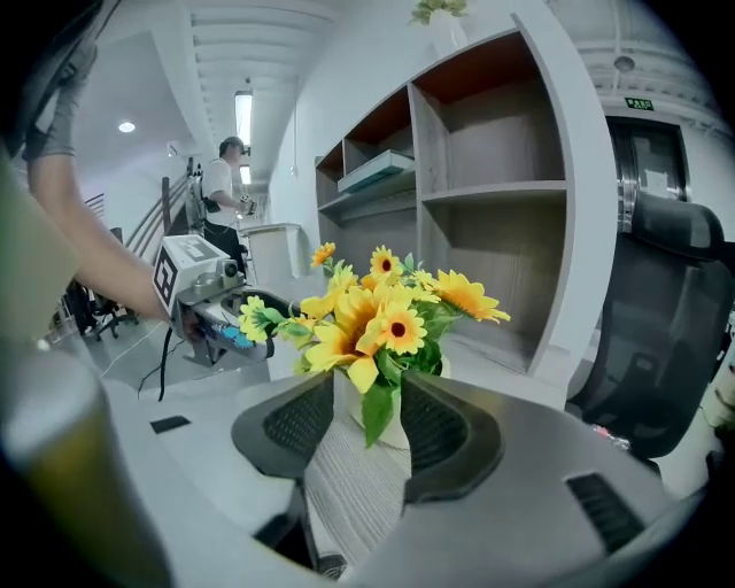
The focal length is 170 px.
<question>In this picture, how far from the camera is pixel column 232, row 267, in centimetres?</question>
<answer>17.9 centimetres</answer>
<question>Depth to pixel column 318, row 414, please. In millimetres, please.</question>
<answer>75 millimetres</answer>
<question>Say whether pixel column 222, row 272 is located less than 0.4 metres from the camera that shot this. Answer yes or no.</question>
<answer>yes</answer>
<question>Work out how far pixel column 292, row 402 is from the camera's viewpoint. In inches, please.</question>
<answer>2.2 inches</answer>
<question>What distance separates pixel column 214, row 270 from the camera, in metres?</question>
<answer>0.165 metres</answer>
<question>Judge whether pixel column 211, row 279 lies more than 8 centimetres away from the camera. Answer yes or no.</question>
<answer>yes</answer>
